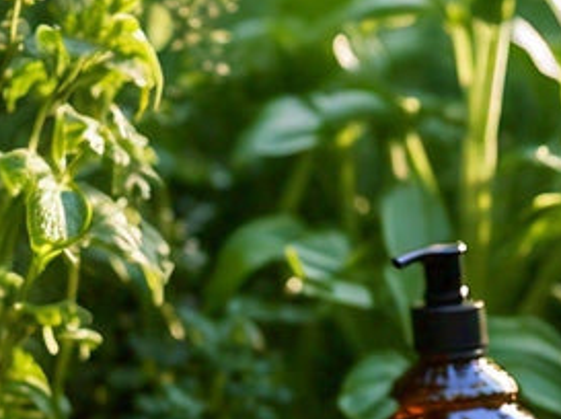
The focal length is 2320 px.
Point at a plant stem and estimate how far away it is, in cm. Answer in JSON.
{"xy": [15, 13], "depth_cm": 112.6}
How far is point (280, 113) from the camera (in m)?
1.430
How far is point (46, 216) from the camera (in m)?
1.075
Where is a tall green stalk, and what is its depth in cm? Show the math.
Pixel: (481, 146)
Edges: (473, 290), (490, 23)
Size in the image = √((490 - 473)² + (290 - 23)²) = 268 px
Real size ≈ 16.2 cm
Distance from the camera = focal length · real size / size in the image = 2320 · 16.2 / 268 = 140.2 cm
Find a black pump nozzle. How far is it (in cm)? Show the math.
Pixel: (444, 305)
Edges: (430, 245), (459, 356)
Size in the image = √((459 - 430)² + (356 - 245)²) = 115 px
Real size ≈ 5.7 cm
Distance from the camera = focal length · real size / size in the image = 2320 · 5.7 / 115 = 115.0 cm
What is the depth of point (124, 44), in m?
1.135
